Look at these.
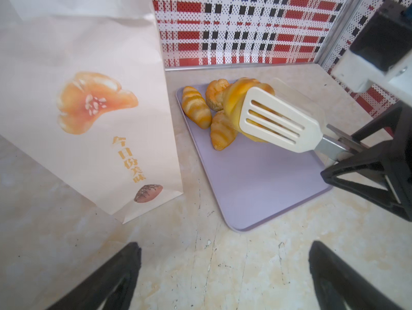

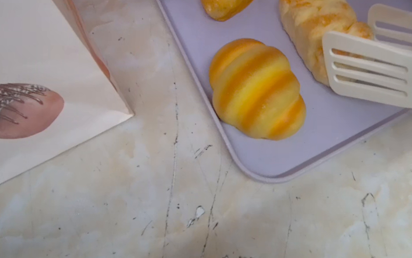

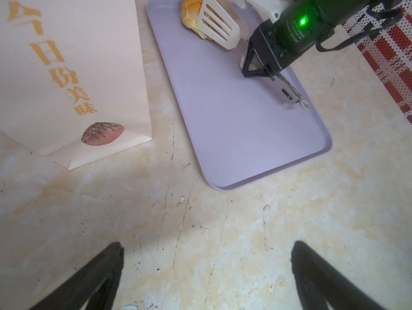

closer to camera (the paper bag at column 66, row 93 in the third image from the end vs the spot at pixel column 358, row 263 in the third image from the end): the paper bag at column 66, row 93 in the third image from the end
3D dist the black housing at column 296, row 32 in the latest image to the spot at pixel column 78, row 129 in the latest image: 271 mm
